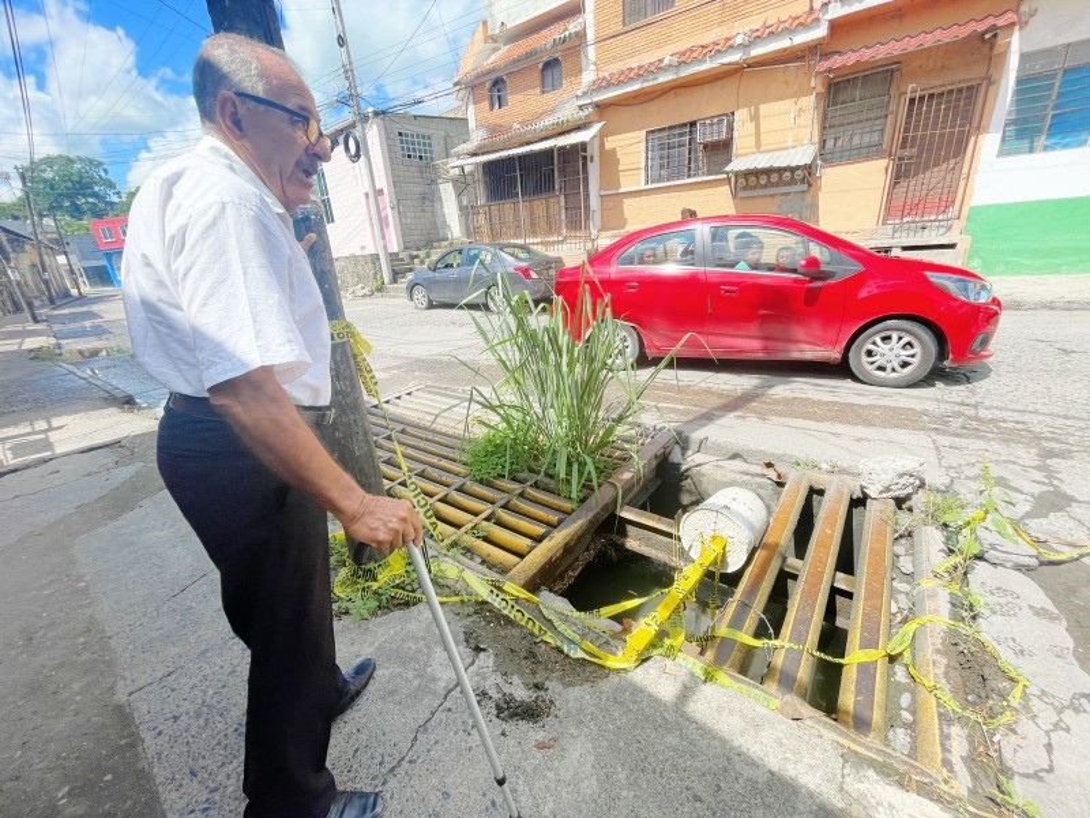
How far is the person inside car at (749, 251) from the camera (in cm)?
434.8
